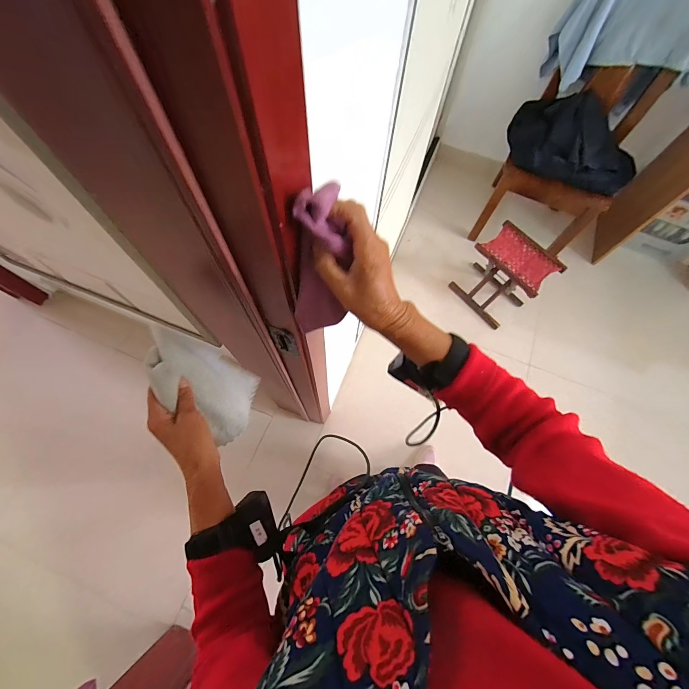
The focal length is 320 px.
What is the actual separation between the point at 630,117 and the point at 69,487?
2.937 metres

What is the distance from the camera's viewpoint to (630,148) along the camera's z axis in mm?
1451

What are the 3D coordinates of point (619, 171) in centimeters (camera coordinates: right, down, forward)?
(111.8, -70.3, 129.7)

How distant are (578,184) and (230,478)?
5.964 ft

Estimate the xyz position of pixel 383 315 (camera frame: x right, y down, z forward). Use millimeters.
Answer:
(39, -29, 321)

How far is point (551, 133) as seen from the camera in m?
1.356

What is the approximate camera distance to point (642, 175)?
1.544 meters

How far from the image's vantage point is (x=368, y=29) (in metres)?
0.400

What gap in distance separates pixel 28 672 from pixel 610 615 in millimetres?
2149

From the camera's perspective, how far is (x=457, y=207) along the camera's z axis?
6.112 feet

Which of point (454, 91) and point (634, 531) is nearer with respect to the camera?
point (634, 531)

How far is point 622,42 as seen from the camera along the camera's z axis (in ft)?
4.018

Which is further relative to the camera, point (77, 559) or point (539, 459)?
point (77, 559)

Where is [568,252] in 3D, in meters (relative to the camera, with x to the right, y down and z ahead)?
(1.330, -0.546, 1.900)

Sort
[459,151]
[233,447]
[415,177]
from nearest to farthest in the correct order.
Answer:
[233,447] < [415,177] < [459,151]

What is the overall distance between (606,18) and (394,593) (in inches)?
75.87

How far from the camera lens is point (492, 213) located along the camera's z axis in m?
1.572

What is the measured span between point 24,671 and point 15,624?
7.70 inches

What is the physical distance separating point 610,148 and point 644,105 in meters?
0.161

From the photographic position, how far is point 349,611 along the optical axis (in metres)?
0.206

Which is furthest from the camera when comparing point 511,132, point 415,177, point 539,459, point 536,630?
point 511,132

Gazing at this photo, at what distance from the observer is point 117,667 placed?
136.0 centimetres

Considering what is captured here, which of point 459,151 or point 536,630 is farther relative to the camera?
point 459,151
